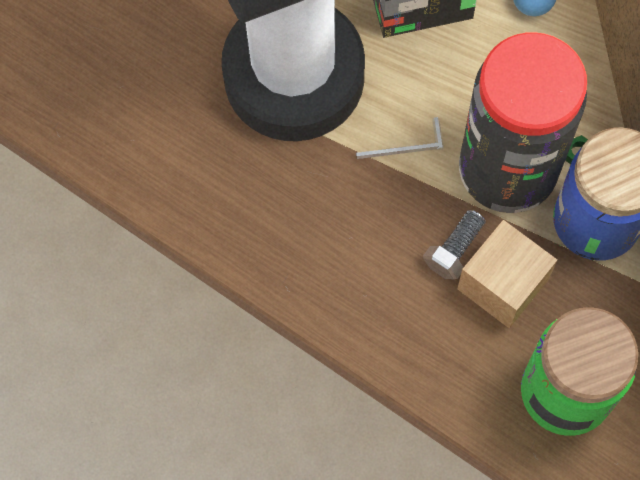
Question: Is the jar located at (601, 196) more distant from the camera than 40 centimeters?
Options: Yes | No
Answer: Yes

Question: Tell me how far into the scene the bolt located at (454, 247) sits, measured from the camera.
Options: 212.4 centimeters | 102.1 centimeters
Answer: 102.1 centimeters

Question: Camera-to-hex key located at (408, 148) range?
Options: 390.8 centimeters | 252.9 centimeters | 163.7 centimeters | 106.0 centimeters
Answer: 106.0 centimeters

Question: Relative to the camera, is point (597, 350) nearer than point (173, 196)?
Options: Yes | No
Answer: Yes

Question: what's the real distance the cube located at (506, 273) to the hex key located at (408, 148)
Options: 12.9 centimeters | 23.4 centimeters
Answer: 12.9 centimeters

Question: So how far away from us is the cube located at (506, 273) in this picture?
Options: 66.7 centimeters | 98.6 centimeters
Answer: 98.6 centimeters

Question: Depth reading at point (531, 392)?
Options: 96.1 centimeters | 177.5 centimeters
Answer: 96.1 centimeters

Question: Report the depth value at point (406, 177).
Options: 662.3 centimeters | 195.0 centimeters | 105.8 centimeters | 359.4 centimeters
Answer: 105.8 centimeters

